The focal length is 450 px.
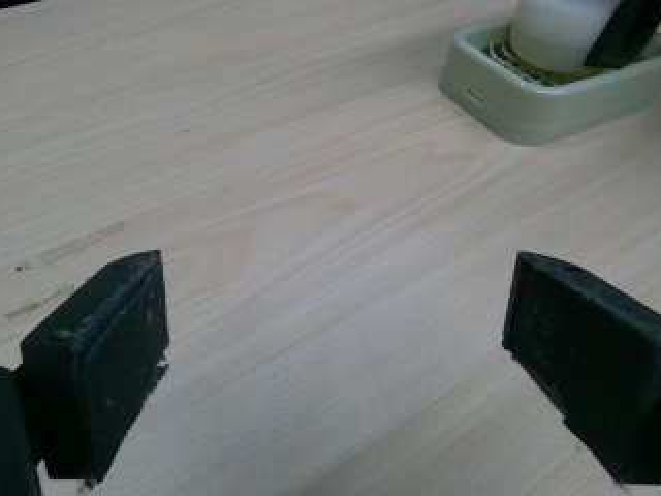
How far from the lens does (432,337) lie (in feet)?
0.614

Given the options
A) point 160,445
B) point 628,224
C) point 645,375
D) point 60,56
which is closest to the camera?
point 645,375

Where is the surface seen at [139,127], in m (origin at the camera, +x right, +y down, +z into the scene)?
(-0.118, -0.074, 0.267)

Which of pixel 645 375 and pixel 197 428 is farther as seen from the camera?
pixel 197 428

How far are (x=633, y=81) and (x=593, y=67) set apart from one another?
0.029 metres

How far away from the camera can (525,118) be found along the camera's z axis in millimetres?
259

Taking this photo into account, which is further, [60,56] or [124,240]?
[60,56]

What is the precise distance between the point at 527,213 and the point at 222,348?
0.165 metres

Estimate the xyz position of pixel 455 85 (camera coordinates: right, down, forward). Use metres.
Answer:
(0.078, -0.103, 0.290)

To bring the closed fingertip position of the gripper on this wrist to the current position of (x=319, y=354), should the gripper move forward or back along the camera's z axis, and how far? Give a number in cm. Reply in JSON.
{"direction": "forward", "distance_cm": 6.5}

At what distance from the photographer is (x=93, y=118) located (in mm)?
270

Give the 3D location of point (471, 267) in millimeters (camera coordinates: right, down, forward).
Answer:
(64, 9, 211)

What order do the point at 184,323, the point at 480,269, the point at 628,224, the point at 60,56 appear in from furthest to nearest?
1. the point at 60,56
2. the point at 628,224
3. the point at 480,269
4. the point at 184,323

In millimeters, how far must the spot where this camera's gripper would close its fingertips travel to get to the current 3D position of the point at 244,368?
80

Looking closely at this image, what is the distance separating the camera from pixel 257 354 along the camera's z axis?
178 mm

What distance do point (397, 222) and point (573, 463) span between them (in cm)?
12.1

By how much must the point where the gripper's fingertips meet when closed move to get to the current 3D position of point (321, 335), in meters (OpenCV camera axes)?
(-0.005, 0.028, 0.071)

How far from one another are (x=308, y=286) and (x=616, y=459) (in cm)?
13.8

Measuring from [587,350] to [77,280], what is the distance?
0.644 feet

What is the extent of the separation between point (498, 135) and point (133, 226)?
0.213m

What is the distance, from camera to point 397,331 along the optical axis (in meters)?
0.188

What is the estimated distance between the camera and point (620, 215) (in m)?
0.236

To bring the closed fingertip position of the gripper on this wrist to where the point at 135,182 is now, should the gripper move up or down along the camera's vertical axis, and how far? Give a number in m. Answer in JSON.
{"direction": "up", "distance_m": 0.043}

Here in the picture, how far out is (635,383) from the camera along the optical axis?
0.233ft

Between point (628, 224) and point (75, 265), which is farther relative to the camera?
point (628, 224)

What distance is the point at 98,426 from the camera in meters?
0.067

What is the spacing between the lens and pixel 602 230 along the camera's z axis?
23.0cm
